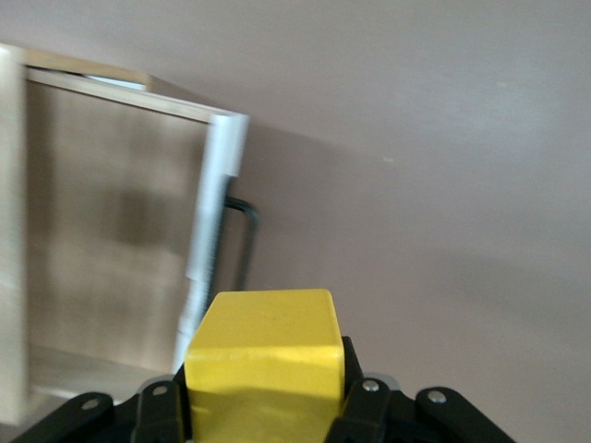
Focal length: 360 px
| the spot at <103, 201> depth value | 344 millimeters |
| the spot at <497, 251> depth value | 465 millimeters |
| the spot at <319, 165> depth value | 455 millimeters |
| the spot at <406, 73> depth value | 414 millimeters |
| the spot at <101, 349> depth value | 394 millimeters |
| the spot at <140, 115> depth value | 316 millimeters |
